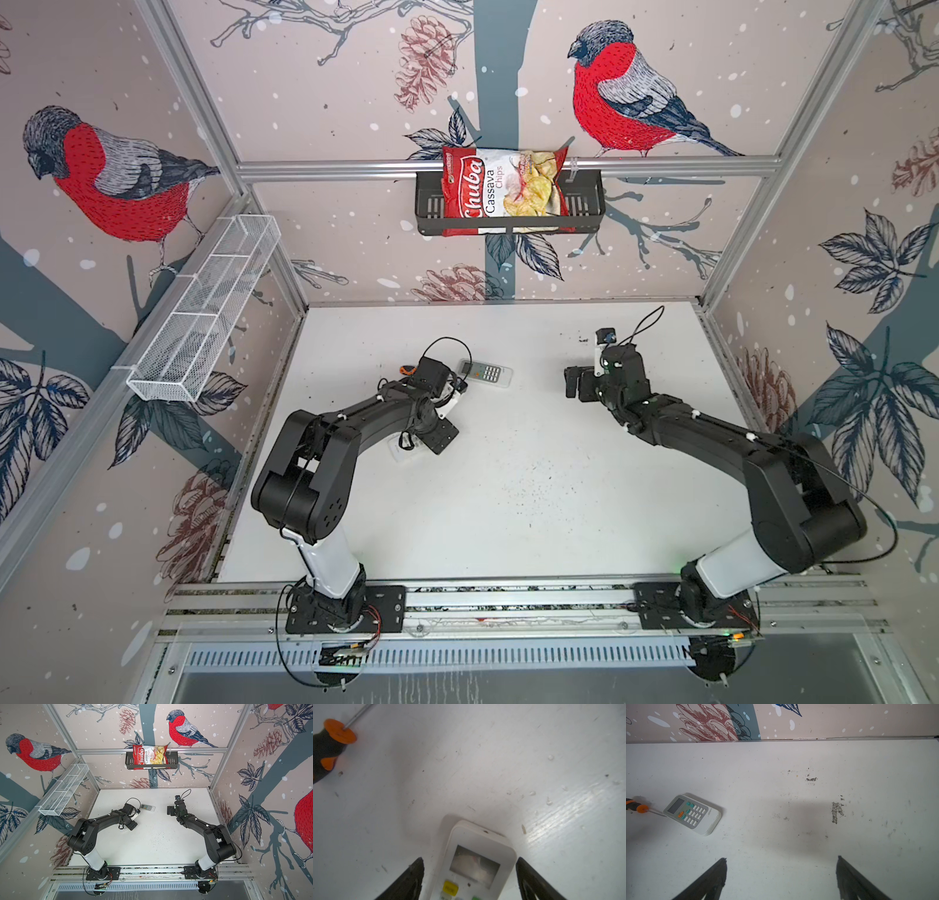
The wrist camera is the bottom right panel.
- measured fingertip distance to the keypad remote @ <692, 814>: 25 centimeters
